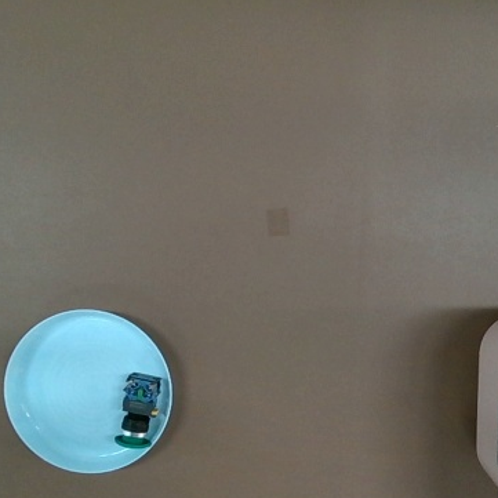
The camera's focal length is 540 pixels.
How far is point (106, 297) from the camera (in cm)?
59.0
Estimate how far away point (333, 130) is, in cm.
57.5
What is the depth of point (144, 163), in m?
0.57
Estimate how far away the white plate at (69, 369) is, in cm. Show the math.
Real size ≈ 18.2 cm
Edge pixels: (4, 391), (171, 391)
Apparent size = 171 − 4 = 167 px
Distance = focal length × real size / apparent size = 540 × 18.2 / 167 = 58.9 cm
